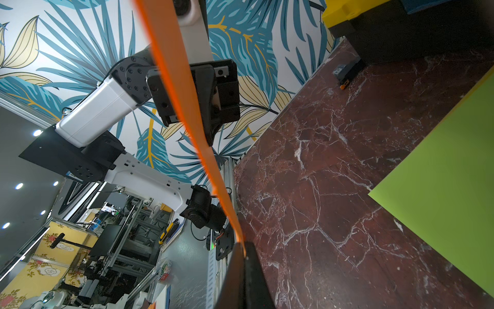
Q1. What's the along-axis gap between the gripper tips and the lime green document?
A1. 4.2 inches

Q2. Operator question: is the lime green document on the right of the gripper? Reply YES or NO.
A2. YES

